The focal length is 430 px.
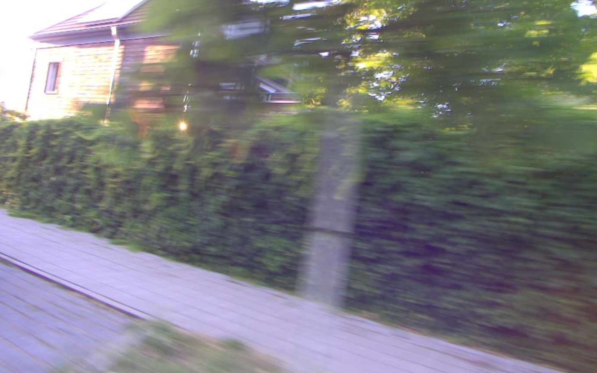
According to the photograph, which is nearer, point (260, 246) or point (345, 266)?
point (345, 266)

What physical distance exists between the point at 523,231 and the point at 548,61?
3459 mm

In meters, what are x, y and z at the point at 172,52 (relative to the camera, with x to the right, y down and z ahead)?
(-0.68, -0.69, 2.31)

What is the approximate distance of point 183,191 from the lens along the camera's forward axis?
761cm

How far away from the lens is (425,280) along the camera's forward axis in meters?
5.59

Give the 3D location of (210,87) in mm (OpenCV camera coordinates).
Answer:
(-518, -555, 2508)

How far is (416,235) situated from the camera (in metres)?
5.54

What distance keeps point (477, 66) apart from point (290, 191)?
4.34 m

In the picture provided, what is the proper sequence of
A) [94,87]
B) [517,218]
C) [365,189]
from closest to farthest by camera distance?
[517,218], [365,189], [94,87]

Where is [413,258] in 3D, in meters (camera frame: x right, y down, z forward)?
(1.57, 0.94, 5.89)

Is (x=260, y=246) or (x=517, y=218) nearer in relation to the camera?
(x=517, y=218)

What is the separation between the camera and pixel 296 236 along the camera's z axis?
6.58m

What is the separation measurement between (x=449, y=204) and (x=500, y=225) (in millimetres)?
608

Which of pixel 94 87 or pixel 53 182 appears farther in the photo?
pixel 94 87

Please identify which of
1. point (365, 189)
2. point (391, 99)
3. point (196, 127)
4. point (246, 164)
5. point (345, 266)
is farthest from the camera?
point (246, 164)

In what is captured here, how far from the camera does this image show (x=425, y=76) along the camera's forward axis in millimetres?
2253

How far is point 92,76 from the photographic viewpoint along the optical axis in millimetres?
15120

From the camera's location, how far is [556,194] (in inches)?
184

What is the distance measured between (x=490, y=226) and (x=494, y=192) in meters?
0.40

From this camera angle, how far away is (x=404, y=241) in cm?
578

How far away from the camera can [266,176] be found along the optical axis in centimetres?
678

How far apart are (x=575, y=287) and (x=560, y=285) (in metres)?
0.22

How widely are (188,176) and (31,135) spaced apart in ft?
18.1
